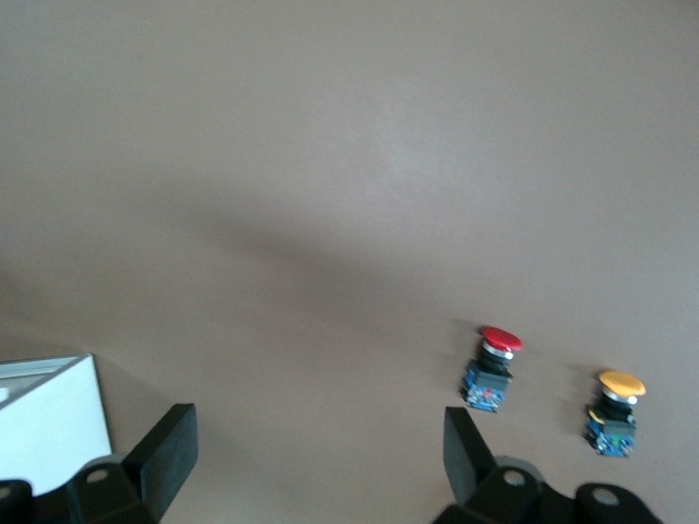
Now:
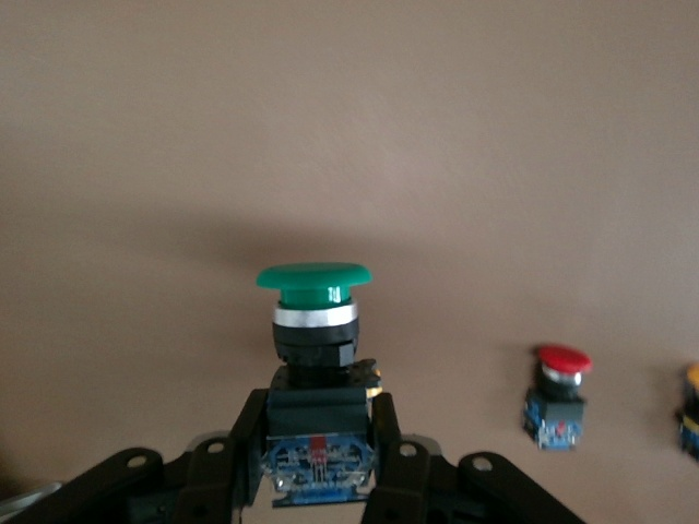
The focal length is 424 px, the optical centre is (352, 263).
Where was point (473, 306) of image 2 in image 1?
[439, 283]
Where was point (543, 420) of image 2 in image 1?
[474, 384]
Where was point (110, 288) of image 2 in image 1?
[161, 209]
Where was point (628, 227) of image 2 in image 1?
[575, 247]
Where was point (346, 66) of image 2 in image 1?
[378, 74]
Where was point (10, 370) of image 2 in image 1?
[71, 256]
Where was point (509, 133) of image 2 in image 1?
[494, 152]
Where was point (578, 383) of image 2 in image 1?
[508, 361]
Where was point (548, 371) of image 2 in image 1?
[487, 347]
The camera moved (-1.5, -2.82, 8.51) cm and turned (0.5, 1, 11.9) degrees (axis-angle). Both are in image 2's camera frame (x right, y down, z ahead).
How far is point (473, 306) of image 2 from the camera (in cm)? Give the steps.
In image 1: (439, 283)
Lens distortion: small
Without the rotation = (439, 283) rotated by (-0.5, -1, -11.9) degrees = (434, 269)
Disparity in x = 434 - 473 = -39 px
Pixels from centre = 434 - 352 = 82 px
Depth = (focal length · move right - pixels from centre · move ahead) / disparity = (424 · (-1.5) - 82 · 8.51) / (-39) = (-636 - 697.82) / (-39) = -1333.82 / (-39) = 34.2 cm
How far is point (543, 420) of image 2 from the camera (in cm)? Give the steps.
In image 1: (474, 384)
Lens distortion: small
Without the rotation = (474, 384) rotated by (-0.5, -1, -11.9) degrees = (489, 360)
Disparity in y = 360 - 420 = -60 px
Pixels from centre = 360 - 263 = 97 px
Depth = (focal length · move down - pixels from centre · move ahead) / disparity = (424 · (-2.82) - 97 · 8.51) / (-60) = (-1195.68 - 825.47) / (-60) = -2021.15 / (-60) = 33.7 cm
